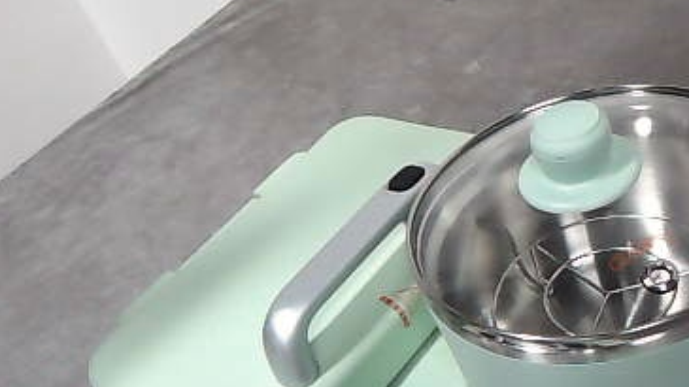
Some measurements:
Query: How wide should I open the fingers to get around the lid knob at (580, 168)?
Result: around 1.7 inches
